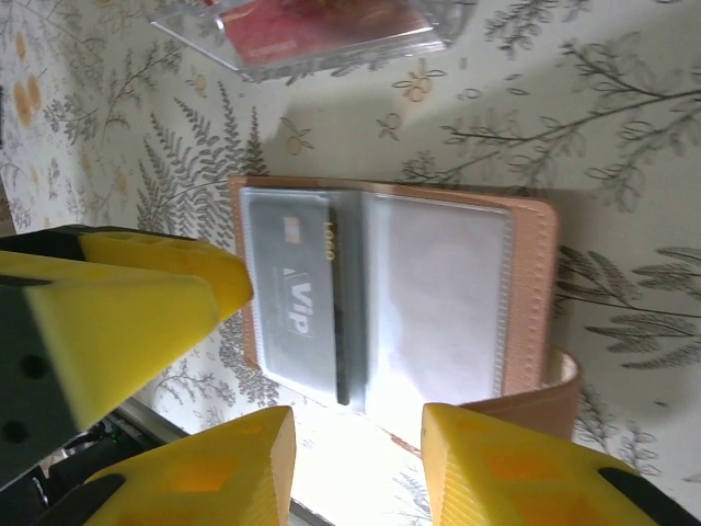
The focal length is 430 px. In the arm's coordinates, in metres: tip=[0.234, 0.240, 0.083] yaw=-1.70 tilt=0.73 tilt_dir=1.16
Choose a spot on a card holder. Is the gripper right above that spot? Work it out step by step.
Card holder: at (438, 296)
Where the gripper would land: (478, 337)
Error right in the image ≈ -0.014 m
Error up in the image ≈ 0.010 m
Image right, in the arm's axes = (cos(yaw), sin(yaw)) = (cos(-1.70), sin(-1.70)) = (-0.129, -0.992)
Image up, in the arm's axes = (-sin(yaw), cos(yaw)) = (0.992, -0.129)
Move = error right · image right + error up · image up = -0.014 · (-0.129, -0.992) + 0.010 · (0.992, -0.129) = (0.012, 0.013) m
New position = tip + move = (0.234, 0.240) + (0.012, 0.013) = (0.246, 0.253) m
Distance to move = √(0.012² + 0.013²) = 0.018 m
Lined up (within 0.02 m)? 0.018 < 0.02, so yes
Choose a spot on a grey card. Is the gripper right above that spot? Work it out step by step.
Grey card: at (290, 301)
Where the gripper would land: (478, 337)
Error right in the image ≈ -0.087 m
Error up in the image ≈ -0.006 m, after correcting for the viewing angle (in raw pixels, the point is above the landing spot)
Image right, in the arm's axes = (cos(yaw), sin(yaw)) = (cos(-1.70), sin(-1.70)) = (-0.129, -0.992)
Image up, in the arm's axes = (-sin(yaw), cos(yaw)) = (0.992, -0.129)
Move = error right · image right + error up · image up = -0.087 · (-0.129, -0.992) + (-0.006) · (0.992, -0.129) = (0.005, 0.087) m
New position = tip + move = (0.234, 0.240) + (0.005, 0.087) = (0.239, 0.327) m
Distance to move = √(0.005² + 0.087²) = 0.087 m
Lined up (within 0.02 m)? 0.087 ≥ 0.02, so no
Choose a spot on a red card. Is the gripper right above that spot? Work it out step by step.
Red card: at (318, 27)
Where the gripper would land: (478, 337)
Error right in the image ≈ -0.060 m
Error up in the image ≈ 0.099 m
Image right, in the arm's axes = (cos(yaw), sin(yaw)) = (cos(-1.70), sin(-1.70)) = (-0.129, -0.992)
Image up, in the arm's axes = (-sin(yaw), cos(yaw)) = (0.992, -0.129)
Move = error right · image right + error up · image up = -0.060 · (-0.129, -0.992) + 0.099 · (0.992, -0.129) = (0.106, 0.047) m
New position = tip + move = (0.234, 0.240) + (0.106, 0.047) = (0.340, 0.287) m
Distance to move = √(0.106² + 0.047²) = 0.116 m
Lined up (within 0.02 m)? 0.116 ≥ 0.02, so no
